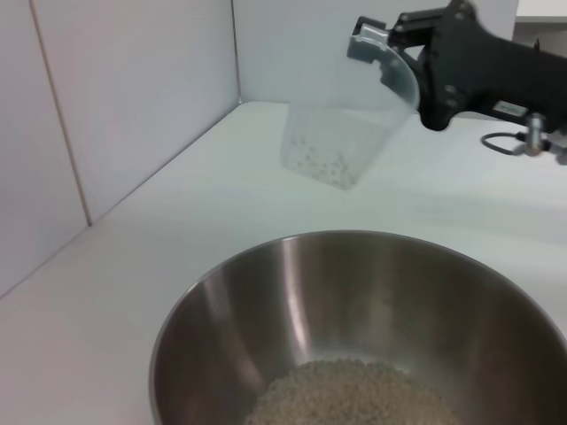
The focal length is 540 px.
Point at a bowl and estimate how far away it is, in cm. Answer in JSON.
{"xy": [354, 282], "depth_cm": 40.4}
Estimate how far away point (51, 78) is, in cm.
49.7
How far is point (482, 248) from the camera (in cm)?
51.7
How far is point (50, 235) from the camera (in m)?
0.527
